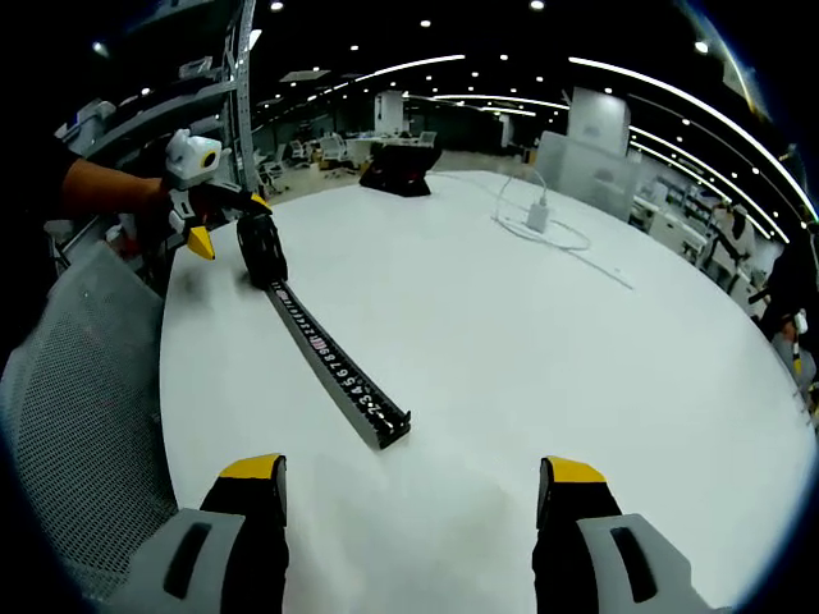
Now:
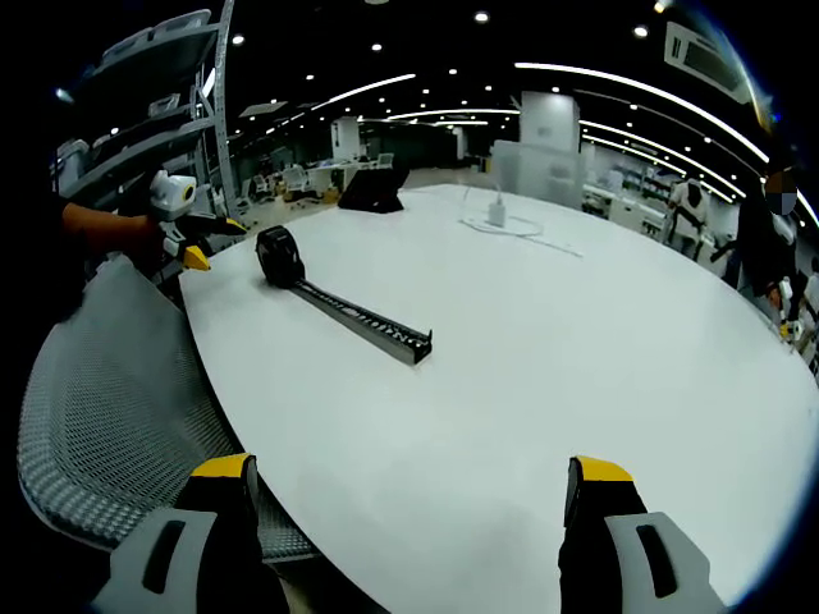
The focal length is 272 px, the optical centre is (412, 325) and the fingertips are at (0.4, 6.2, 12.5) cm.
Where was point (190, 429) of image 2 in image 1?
[135, 437]
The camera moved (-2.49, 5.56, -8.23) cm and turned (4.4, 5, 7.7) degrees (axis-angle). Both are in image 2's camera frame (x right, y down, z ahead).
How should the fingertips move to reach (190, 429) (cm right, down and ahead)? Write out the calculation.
Same point in image 1: (135, 437)
Lens distortion: too large to triangulate
Depth by eye ≈ 15.5 cm
Right of the camera ≈ -18.3 cm
Down from the camera ≈ 8.5 cm
Offset = (right, down, depth) - fingertips = (-18.3, 8.5, 15.5) - (0.4, 6.2, 12.5) = (-18.7, 2.3, 3.0) cm
Would the fingertips close on that exact spot? no
